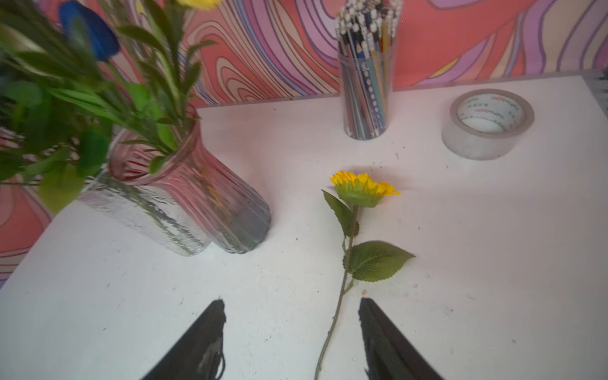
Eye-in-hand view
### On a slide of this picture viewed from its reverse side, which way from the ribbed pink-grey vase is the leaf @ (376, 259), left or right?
left

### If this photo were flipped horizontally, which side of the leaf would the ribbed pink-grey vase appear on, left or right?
right

